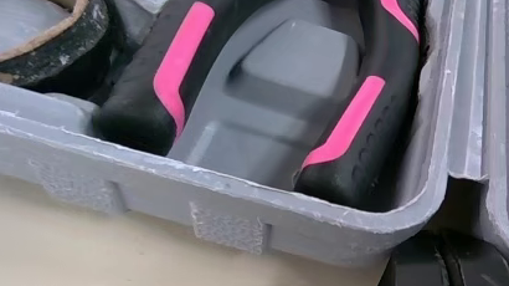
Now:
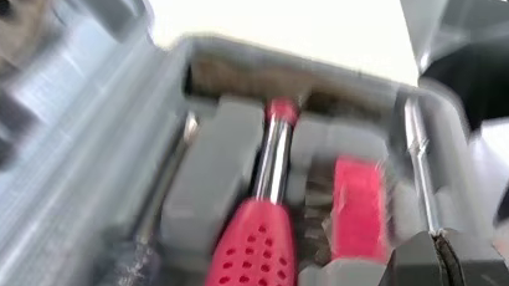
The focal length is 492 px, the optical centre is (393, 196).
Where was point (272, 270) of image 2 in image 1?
out of view
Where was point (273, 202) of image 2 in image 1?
out of view
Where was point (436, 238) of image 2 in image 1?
on the gripper
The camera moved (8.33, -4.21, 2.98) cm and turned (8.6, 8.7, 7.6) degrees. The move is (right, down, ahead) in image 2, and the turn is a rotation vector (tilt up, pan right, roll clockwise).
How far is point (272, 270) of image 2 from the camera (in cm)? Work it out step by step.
Match in image 1: out of view, so can't triangulate
Depth by eye ≈ 13.0 cm
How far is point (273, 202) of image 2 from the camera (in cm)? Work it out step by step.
Match in image 1: out of view, so can't triangulate
Depth by eye ≈ 15.1 cm
